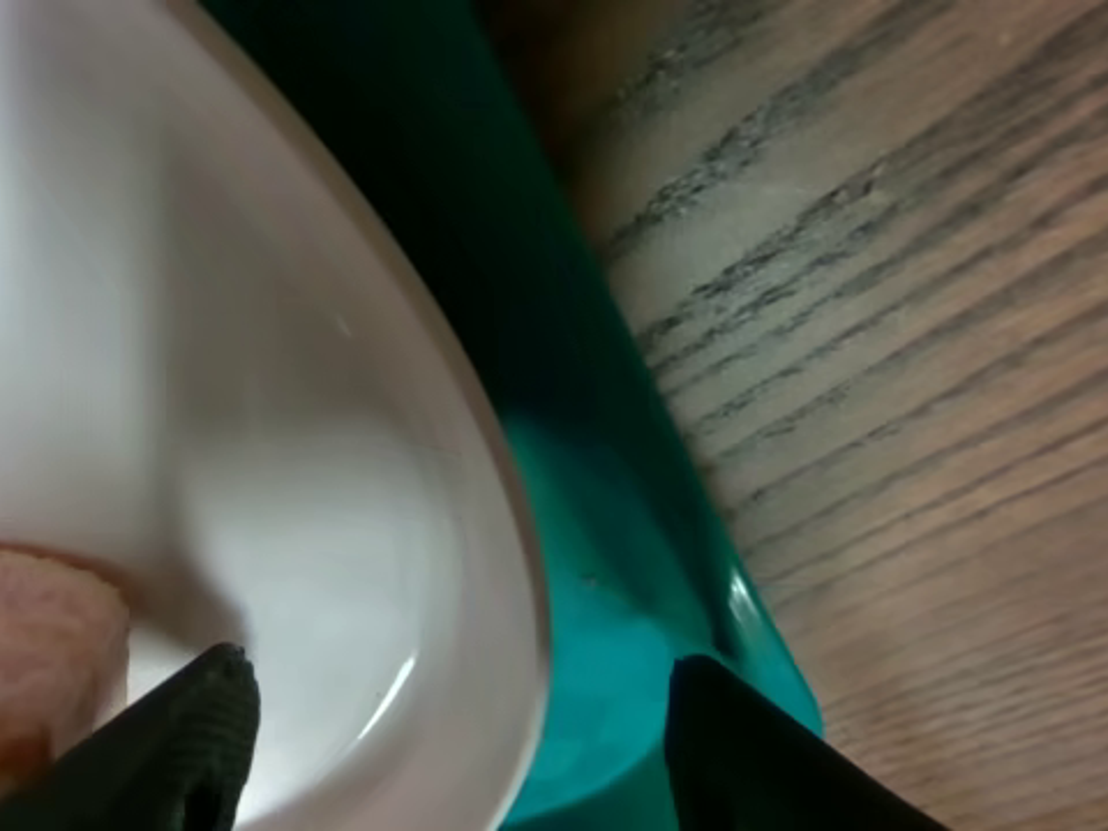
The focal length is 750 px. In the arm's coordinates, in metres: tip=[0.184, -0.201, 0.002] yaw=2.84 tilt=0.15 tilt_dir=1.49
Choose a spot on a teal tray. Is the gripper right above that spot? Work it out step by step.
Teal tray: at (382, 68)
Where the gripper would land: (456, 682)
Offset right in the image ≈ -0.007 m
Offset up in the image ≈ 0.070 m
Image right, in the arm's axes = (cos(yaw), sin(yaw)) = (cos(2.84), sin(2.84)) = (-0.955, 0.297)
Image up, in the arm's axes = (-sin(yaw), cos(yaw)) = (-0.297, -0.955)
Move = offset right * image right + offset up * image up = -0.007 * (-0.955, 0.297) + 0.070 * (-0.297, -0.955) = (-0.014, -0.069) m
Goal = tip + move = (0.184, -0.201) + (-0.014, -0.069) = (0.170, -0.270) m
Length of the move = sqrt((-0.014)^2 + (-0.069)^2) = 0.070 m
Lined up (within 0.02 m)? 0.070 >= 0.02, so no
